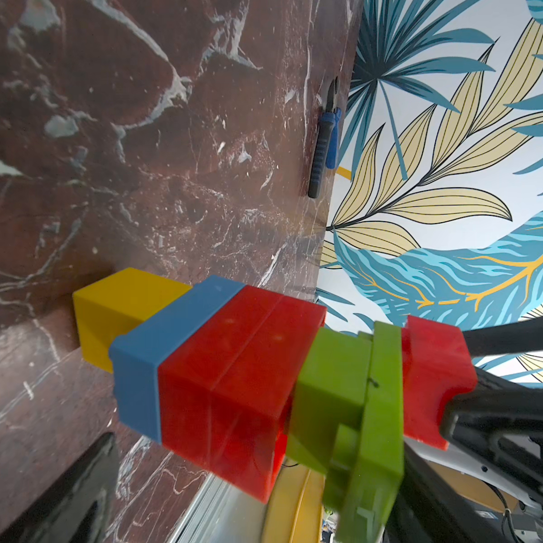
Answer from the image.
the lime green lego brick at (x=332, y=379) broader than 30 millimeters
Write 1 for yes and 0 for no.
0

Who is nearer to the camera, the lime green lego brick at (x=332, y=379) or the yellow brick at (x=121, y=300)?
The lime green lego brick

